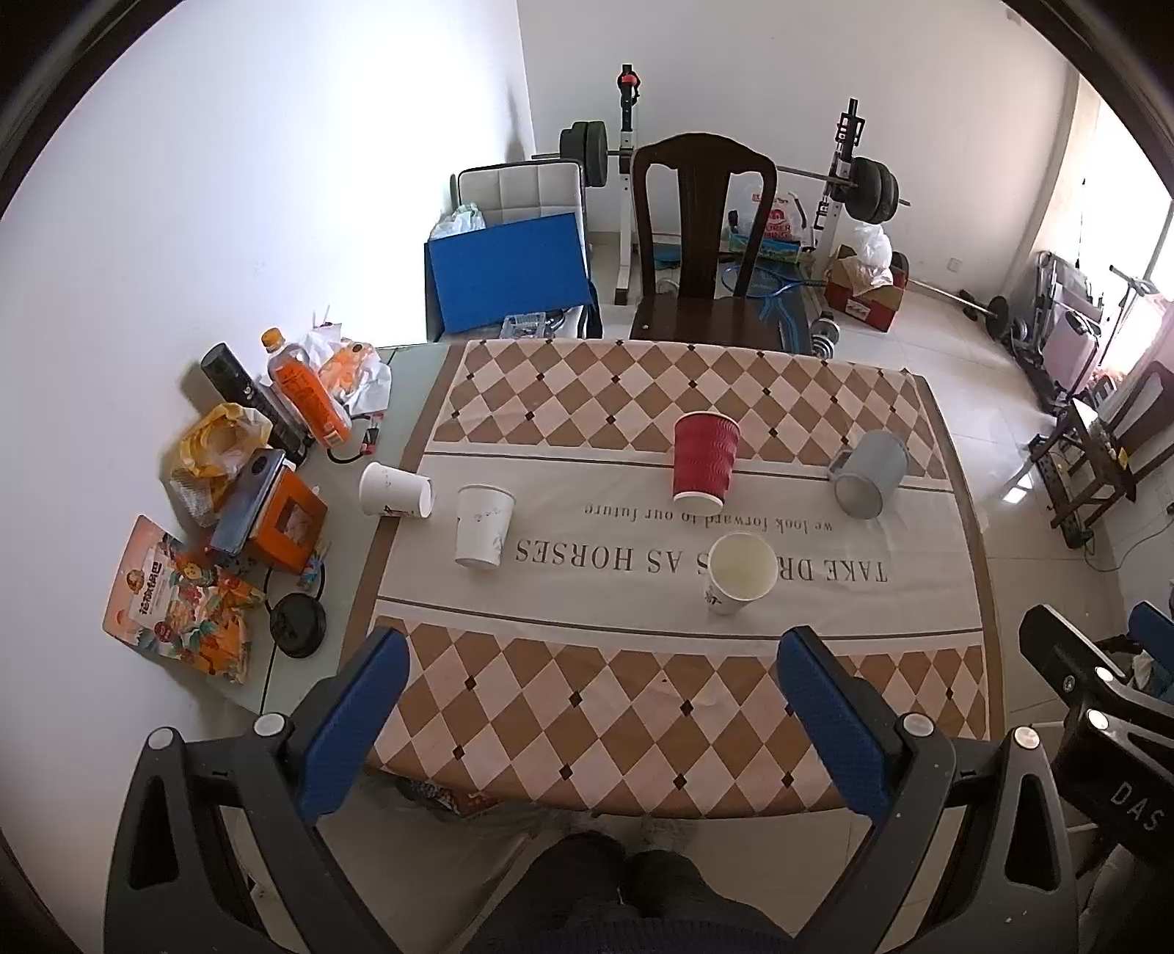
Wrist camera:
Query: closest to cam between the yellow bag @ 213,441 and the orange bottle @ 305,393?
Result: The yellow bag is nearer.
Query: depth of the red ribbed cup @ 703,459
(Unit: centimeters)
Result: Close to 52.6 centimeters.
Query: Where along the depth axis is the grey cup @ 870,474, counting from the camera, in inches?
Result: It's 19.3 inches away.
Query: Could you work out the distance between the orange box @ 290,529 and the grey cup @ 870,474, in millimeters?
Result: Estimated: 769 millimeters.
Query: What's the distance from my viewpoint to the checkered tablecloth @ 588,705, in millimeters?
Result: The camera is 454 millimeters from the checkered tablecloth @ 588,705.
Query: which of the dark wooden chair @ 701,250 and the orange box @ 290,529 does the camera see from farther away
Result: It's the dark wooden chair.
